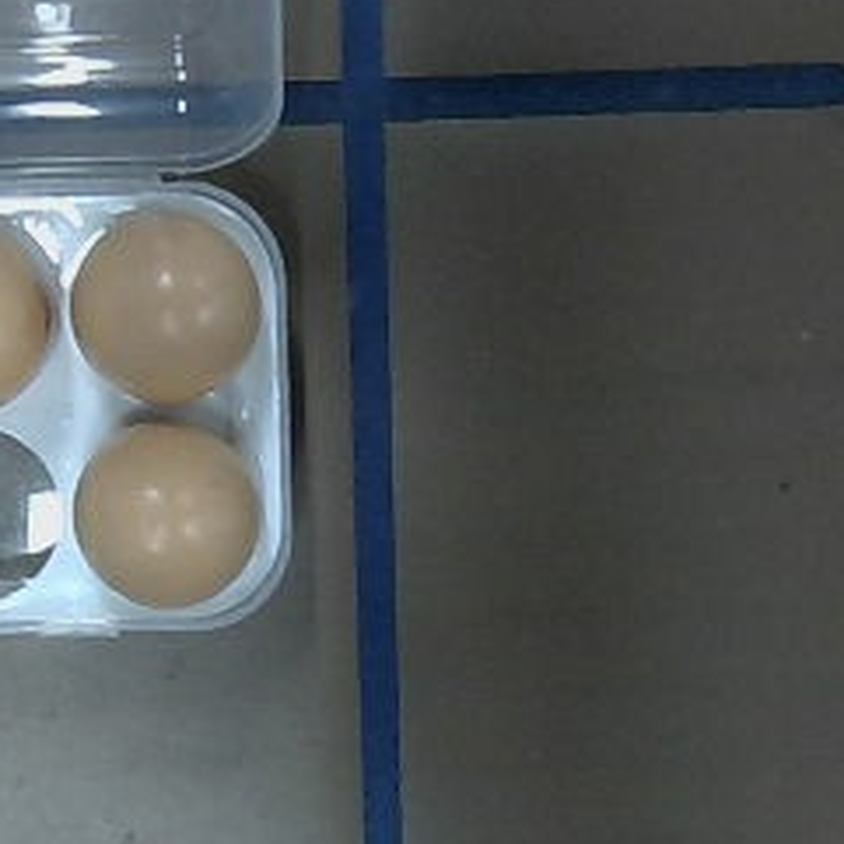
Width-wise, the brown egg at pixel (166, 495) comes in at 4.0 cm.
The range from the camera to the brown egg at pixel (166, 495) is 35.2 cm.
